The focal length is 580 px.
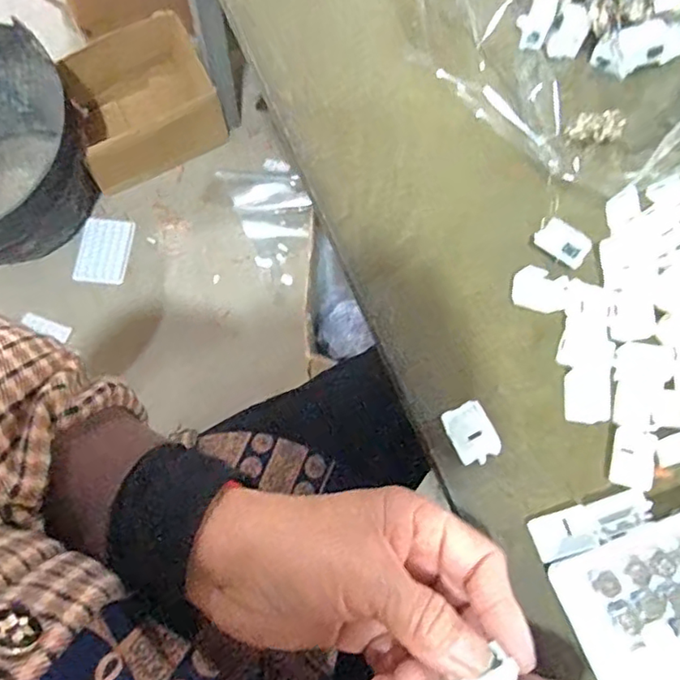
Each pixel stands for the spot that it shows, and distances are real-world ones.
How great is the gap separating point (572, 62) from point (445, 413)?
0.832 feet

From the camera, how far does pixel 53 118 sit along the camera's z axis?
1.106m

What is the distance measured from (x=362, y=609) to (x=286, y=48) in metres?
0.325

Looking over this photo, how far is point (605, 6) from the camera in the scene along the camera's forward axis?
1.146 feet

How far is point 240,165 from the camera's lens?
1.147 meters

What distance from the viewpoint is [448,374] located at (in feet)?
1.004

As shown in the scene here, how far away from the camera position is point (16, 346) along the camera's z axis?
273 millimetres

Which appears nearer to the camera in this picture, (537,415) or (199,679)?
(199,679)

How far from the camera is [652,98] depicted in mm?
381

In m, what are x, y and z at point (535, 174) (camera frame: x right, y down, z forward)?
(0.113, -0.096, 0.343)

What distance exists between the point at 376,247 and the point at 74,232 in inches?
36.33

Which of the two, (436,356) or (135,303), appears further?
(135,303)

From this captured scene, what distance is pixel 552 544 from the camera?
0.899 ft

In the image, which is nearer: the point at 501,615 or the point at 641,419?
the point at 501,615

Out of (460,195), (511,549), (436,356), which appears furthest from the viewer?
(460,195)

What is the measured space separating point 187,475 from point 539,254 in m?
0.222

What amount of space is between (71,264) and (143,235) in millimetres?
142

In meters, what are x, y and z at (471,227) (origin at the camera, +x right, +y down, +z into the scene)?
(0.075, -0.064, 0.337)

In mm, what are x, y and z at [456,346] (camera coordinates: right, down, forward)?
(62, 3, 312)

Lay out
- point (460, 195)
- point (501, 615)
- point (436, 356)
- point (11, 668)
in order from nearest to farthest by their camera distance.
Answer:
1. point (11, 668)
2. point (501, 615)
3. point (436, 356)
4. point (460, 195)

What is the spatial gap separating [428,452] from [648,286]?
0.486 ft

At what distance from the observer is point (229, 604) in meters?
0.234

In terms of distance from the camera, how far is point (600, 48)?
0.367 meters
